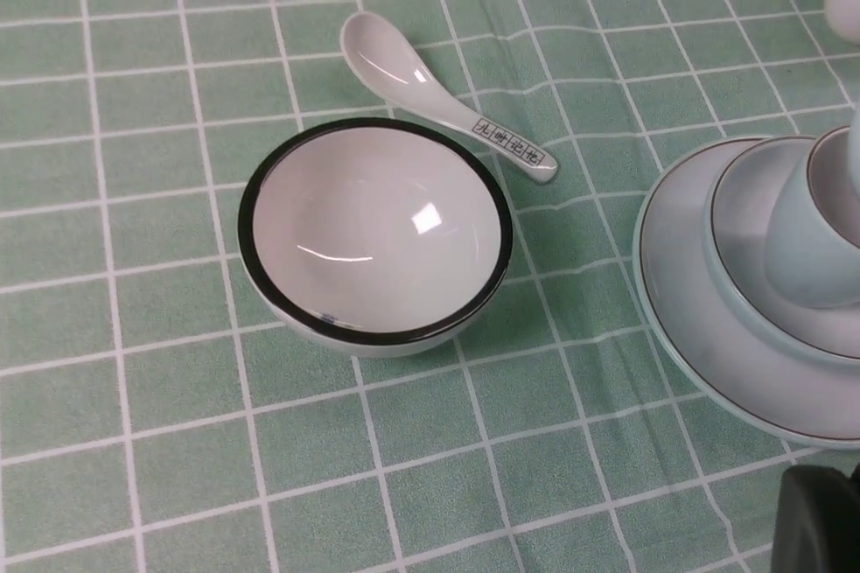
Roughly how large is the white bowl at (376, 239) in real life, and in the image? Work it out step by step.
Actual size ≈ 11.2 cm
Edges: (248, 184), (497, 287)
Apparent size = √((497 − 248)² + (287 − 184)²) = 269 px
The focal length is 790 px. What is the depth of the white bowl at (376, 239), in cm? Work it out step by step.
Depth = focal length × actual size / apparent size = 790 × 11.2 / 269 = 32.9 cm
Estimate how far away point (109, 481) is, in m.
0.318
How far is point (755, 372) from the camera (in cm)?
38.1
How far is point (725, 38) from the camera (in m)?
0.504
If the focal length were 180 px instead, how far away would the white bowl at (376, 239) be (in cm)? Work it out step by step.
Depth = focal length × actual size / apparent size = 180 × 11.2 / 269 = 7.5 cm
